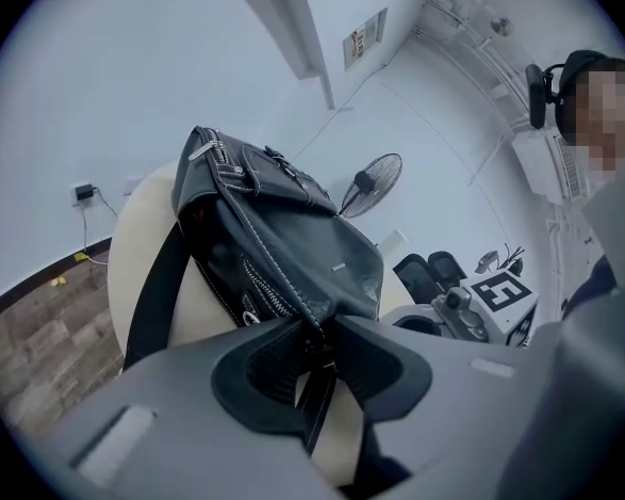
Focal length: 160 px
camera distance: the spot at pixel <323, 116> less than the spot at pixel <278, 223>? No
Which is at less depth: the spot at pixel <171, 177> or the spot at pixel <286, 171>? spot at pixel <286, 171>
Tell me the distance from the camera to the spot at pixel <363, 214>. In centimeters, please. 168.1
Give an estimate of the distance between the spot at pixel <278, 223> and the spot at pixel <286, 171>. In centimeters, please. 8.7
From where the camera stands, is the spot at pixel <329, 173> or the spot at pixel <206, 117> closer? spot at pixel <206, 117>
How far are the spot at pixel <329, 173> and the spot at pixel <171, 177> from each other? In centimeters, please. 155.5
